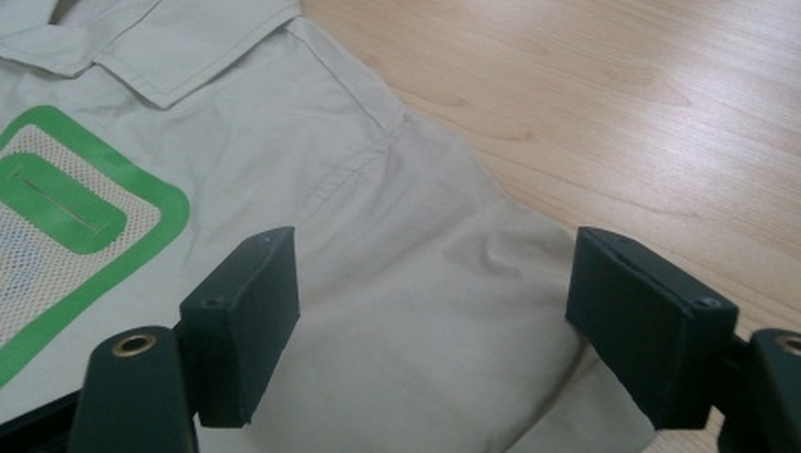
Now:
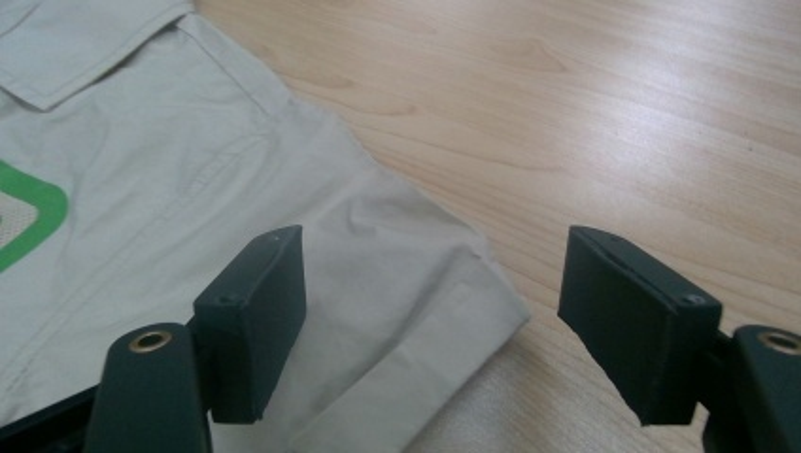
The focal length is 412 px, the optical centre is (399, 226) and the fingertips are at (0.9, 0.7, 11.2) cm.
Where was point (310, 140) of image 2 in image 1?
[436, 163]
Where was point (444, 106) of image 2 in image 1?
[563, 135]
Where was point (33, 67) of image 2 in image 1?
[153, 63]
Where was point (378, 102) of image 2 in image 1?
[494, 125]
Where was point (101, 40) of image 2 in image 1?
[215, 40]
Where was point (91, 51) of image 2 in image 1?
[207, 51]
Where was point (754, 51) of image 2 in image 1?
out of view
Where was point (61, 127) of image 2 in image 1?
[181, 127]
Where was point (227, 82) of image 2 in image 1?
[340, 91]
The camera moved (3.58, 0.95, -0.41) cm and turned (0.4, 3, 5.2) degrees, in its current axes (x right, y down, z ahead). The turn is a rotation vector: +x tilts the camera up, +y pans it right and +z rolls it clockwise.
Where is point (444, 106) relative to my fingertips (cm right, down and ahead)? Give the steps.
In image 1: (563, 135)
Lens distortion: small
Without the rotation = (563, 135) rotated by (-0.4, -3, -5.2) degrees = (530, 126)
Parallax in x = 530 - 444 = 86 px
Pixels from centre = 530 - 399 = 131 px
Depth = (focal length * move right - pixels from centre * move ahead) / parallax = (412 * 3.58 - 131 * (-0.41)) / 86 = (1474.96 - (-53.71)) / 86 = 1528.67 / 86 = 17.8 cm
Right of the camera = (x - centre x) * depth / focal length = (444 - 399) * 17.8 / 412 = 1.9 cm
Down from the camera = (y - centre y) * depth / focal length = (106 - 226) * 17.8 / 412 = -5.2 cm
From the fingertips = (right, down, depth) - fingertips = (1.9, -5.2, 17.8) - (0.9, 0.7, 11.2) = (1.0, -5.9, 6.6) cm
Between the fingers? no
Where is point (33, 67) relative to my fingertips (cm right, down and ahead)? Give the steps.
In image 1: (153, 63)
Lens distortion: small
Without the rotation = (153, 63) rotated by (-0.4, -3, -5.2) degrees = (109, 85)
Parallax in x = 109 - 33 = 76 px
Pixels from centre = 109 - 399 = -290 px
Depth = (focal length * move right - pixels from centre * move ahead) / parallax = (412 * 3.58 - (-290) * (-0.41)) / 76 = (1474.96 - 118.9) / 76 = 1356.06 / 76 = 17.8 cm
Right of the camera: about -16.0 cm
Down from the camera: about -7.0 cm
From the fingertips = (right, down, depth) - fingertips = (-16.0, -7.0, 17.8) - (0.9, 0.7, 11.2) = (-16.9, -7.7, 6.6) cm
Between the fingers? no
